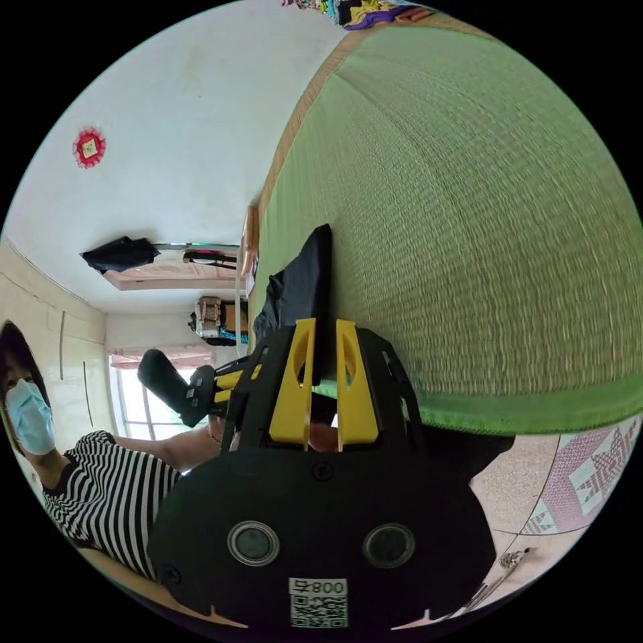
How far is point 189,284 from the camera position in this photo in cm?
279.5

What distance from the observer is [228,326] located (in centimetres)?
351.0

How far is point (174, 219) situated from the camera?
126.9cm

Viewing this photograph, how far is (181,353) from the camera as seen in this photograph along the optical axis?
3.682 m

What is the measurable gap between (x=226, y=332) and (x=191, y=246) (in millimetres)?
2072

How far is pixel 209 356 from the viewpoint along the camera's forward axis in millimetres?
3978

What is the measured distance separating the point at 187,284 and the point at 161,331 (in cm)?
183.3

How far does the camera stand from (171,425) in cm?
351.1

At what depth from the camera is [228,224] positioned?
1.576 m

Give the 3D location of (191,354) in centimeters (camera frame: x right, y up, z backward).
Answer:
(-310.2, -61.1, -378.3)

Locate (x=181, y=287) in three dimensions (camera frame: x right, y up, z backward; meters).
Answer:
(-2.490, 0.711, -2.736)

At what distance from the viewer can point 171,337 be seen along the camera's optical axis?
11.922 ft

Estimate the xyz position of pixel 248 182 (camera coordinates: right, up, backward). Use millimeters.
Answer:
(-575, 1101, -1119)

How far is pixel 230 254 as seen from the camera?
2.015 metres
